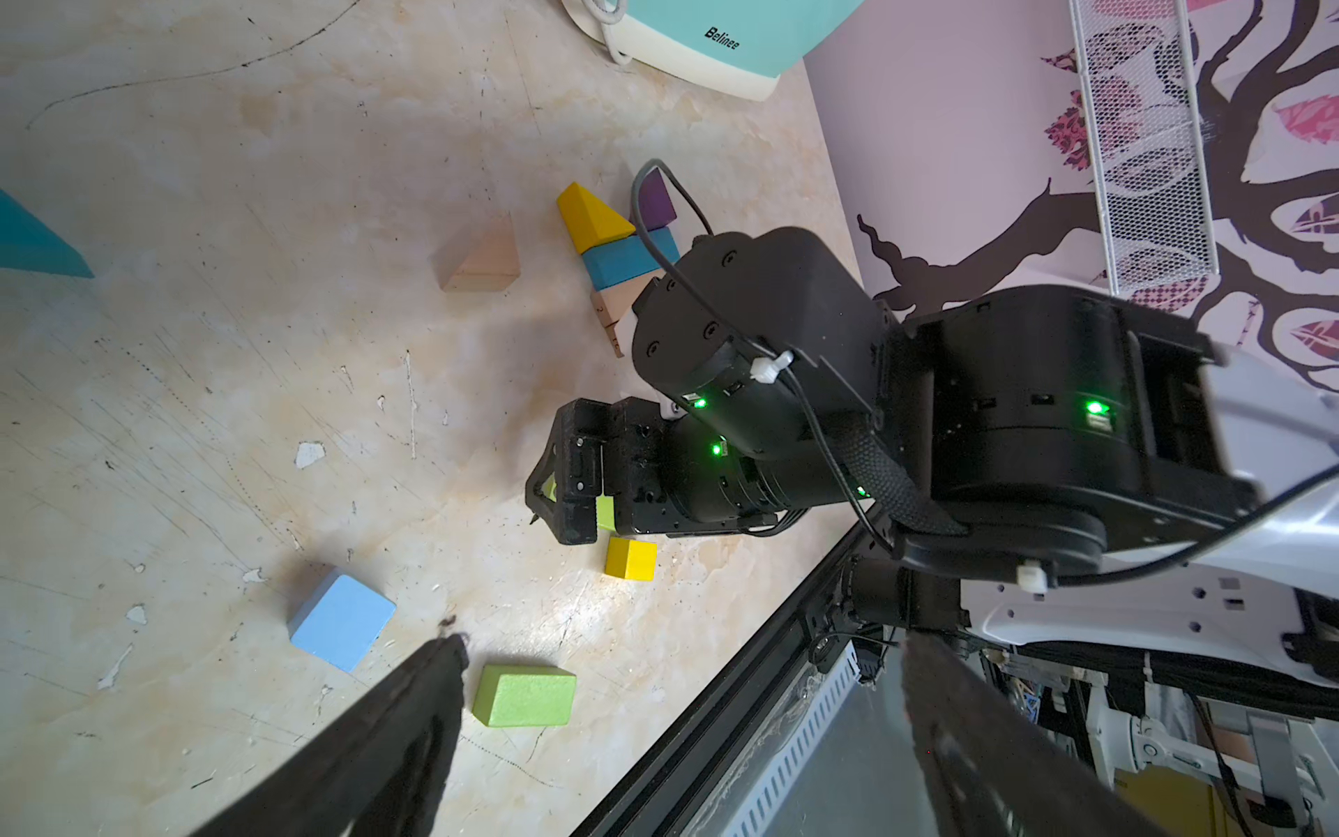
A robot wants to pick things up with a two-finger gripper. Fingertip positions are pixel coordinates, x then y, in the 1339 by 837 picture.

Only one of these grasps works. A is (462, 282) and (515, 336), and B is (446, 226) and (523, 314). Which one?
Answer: B

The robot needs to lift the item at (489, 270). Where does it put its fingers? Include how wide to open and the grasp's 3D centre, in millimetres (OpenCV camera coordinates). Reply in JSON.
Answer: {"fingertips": [[454, 241], [517, 302]], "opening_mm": 49, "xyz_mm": [-120, -77, 302]}

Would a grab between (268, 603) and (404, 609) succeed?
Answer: Yes

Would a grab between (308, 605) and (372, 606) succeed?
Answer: No

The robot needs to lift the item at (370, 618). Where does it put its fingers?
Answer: [[283, 586], [387, 639]]

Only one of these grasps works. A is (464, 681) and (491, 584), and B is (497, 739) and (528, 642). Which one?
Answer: B

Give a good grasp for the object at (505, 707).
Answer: [[510, 739], [531, 644]]

